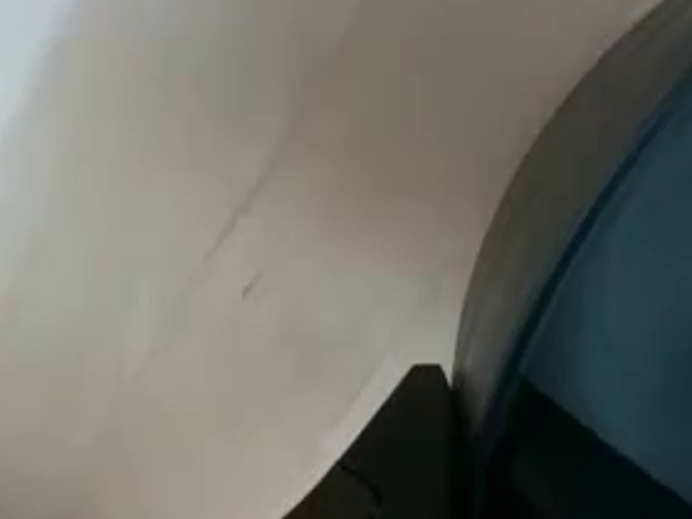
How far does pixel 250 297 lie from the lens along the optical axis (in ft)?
0.57

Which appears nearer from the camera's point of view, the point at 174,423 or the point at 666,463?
the point at 666,463

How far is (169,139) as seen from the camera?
157 mm

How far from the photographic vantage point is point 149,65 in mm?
151

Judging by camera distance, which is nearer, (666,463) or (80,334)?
(666,463)

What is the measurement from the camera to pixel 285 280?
17.3 centimetres

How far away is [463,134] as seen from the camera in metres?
0.17

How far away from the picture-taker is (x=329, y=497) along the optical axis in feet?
0.22

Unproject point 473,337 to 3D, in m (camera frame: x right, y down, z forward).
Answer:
(0.015, 0.009, 0.097)

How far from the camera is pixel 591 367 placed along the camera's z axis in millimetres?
126

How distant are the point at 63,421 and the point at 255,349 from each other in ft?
0.15

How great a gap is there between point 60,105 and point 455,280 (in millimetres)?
89

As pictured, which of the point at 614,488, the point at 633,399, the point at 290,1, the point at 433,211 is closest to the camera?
the point at 614,488

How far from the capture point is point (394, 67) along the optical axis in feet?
0.52

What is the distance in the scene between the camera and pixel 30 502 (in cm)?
18.8

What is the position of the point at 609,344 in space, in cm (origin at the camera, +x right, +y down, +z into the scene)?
(4.2, 1.4, 12.6)

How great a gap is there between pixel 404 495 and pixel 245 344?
0.375 feet

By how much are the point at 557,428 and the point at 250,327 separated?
0.11m

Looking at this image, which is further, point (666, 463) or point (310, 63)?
point (310, 63)

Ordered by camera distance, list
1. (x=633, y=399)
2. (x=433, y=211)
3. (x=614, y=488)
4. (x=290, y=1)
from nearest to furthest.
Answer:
1. (x=614, y=488)
2. (x=633, y=399)
3. (x=290, y=1)
4. (x=433, y=211)

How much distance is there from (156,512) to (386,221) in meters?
0.09

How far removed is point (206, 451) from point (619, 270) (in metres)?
0.11

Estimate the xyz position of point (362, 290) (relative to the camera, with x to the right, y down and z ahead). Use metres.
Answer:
(0.004, 0.007, 0.176)
